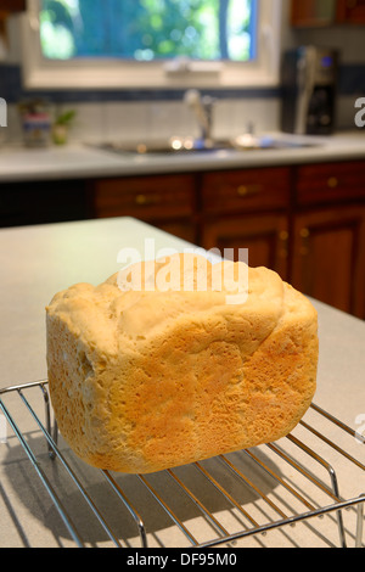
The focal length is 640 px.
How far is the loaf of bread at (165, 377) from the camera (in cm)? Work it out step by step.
Endpoints: (45, 362), (318, 362)
Physical size ≈ 24.6 cm
Size in the image = 318 - 45 = 273 px
Distance from the camera = focal length × physical size / size in the image = 640 × 24.6 / 273 = 57.7 cm
